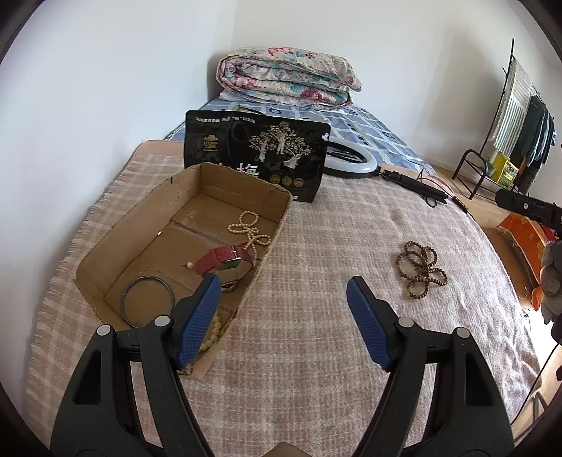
Relative to the camera, the spot at (444, 129) sits at a depth of 149.9 cm.
The spot at (232, 330) and the spot at (309, 62) are 109.9 cm apart.
The spot at (244, 146) is at a depth of 33.0 cm.
The depth at the spot at (232, 330) is 21.0 cm.
The spot at (380, 47) is at a depth of 109.2 cm.
Looking at the spot at (296, 252) and the spot at (309, 62), what sits nearer the lens is the spot at (296, 252).
